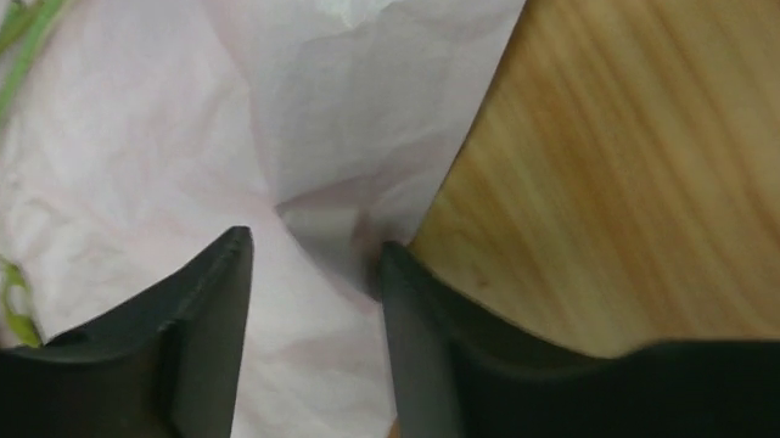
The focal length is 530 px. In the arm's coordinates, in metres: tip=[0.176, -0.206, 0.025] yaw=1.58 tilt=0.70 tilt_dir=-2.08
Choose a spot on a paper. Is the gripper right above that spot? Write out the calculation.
Paper: pixel (257, 85)
Where the gripper would land: (318, 242)
Offset right in the picture ≈ -0.020 m
Offset up in the picture ≈ 0.043 m
Picture right, in the arm's axes = (cos(yaw), sin(yaw)) = (cos(1.58), sin(1.58)) = (-0.009, 1.000)
Picture up, in the arm's axes = (-sin(yaw), cos(yaw)) = (-1.000, -0.009)
Move = offset right × picture right + offset up × picture up = -0.020 × (-0.009, 1.000) + 0.043 × (-1.000, -0.009) = (-0.043, -0.020) m
Target = tip + move = (0.176, -0.206) + (-0.043, -0.020) = (0.133, -0.226) m
Length of the move = √((-0.043)² + (-0.020)²) = 0.047 m
Lined up (within 0.02 m)? 0.047 ≥ 0.02, so no
